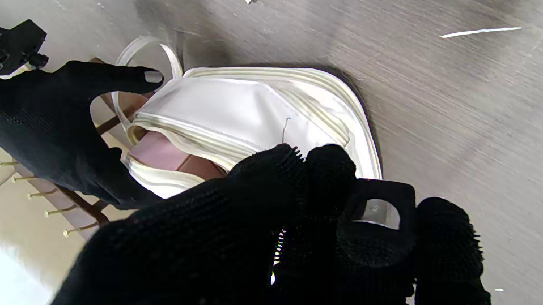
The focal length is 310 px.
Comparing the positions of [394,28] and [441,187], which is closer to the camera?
[394,28]

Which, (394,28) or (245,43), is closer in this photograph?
(394,28)

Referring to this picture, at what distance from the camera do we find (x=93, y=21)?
42.7 centimetres

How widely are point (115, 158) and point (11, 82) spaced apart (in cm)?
9.4

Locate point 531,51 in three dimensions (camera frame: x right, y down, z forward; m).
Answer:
(0.120, -0.047, 0.140)

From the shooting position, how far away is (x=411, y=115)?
0.663ft

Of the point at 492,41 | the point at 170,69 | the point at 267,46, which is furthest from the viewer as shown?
the point at 170,69

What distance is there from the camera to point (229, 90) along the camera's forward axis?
26.6cm

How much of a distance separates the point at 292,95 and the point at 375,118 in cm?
6.4

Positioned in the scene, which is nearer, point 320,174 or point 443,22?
point 320,174

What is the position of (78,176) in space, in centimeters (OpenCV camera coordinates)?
(-16.3, 2.0, 26.5)

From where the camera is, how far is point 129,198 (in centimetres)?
27.0

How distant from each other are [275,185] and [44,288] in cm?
64.1

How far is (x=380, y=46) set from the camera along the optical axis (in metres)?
0.19

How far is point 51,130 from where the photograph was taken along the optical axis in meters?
0.25

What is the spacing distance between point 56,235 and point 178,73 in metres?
0.46

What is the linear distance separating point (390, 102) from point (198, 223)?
174 mm

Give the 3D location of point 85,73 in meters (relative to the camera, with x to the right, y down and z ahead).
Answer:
(-0.146, -0.062, 0.249)

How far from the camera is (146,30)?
0.35 meters

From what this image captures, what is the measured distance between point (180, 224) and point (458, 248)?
83 mm

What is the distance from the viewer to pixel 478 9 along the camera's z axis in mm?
144

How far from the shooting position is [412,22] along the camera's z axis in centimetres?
16.6

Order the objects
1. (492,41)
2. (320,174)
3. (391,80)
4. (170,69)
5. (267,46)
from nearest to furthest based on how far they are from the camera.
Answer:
(320,174) < (492,41) < (391,80) < (267,46) < (170,69)
